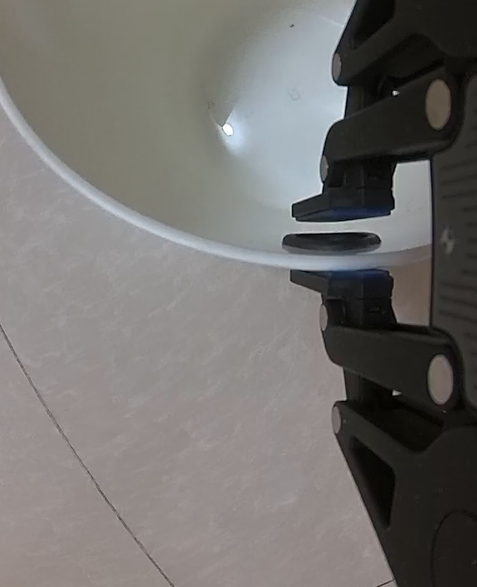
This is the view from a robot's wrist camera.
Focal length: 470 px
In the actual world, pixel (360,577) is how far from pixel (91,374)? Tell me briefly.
It comes to 362 millimeters.
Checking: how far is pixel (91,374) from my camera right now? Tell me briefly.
I'd estimate 427 millimeters.
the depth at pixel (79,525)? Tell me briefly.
Pixel (79,525) sits about 456 millimeters away.
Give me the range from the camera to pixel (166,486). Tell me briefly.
It's 437 millimeters away.
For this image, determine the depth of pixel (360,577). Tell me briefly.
Looks like 433 millimeters.
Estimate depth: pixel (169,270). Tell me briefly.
That's 406 millimeters.
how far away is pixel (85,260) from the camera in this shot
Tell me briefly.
It's about 412 millimeters away.
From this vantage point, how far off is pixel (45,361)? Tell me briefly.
About 430 millimeters.
